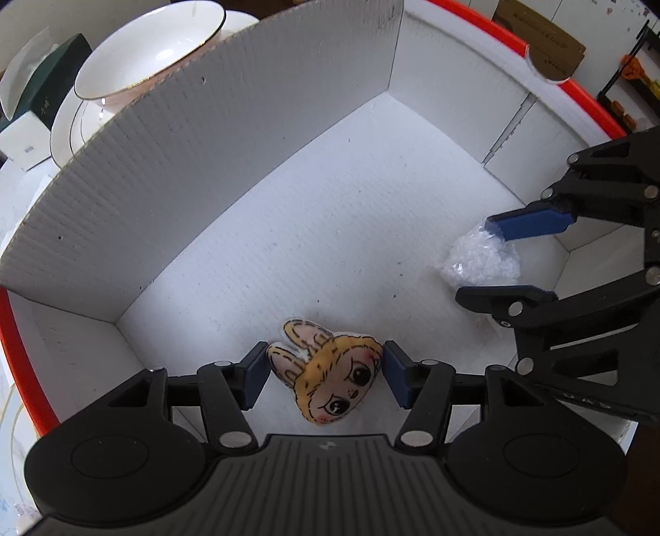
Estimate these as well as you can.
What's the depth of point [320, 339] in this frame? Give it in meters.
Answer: 0.138 meters.
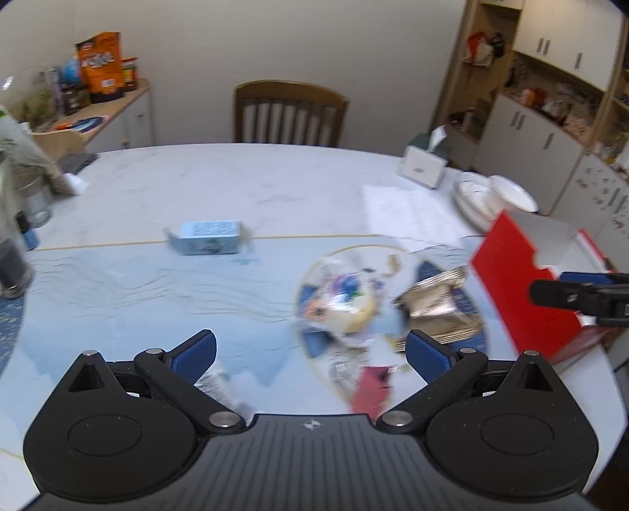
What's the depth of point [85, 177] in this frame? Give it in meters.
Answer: 0.432 meters.
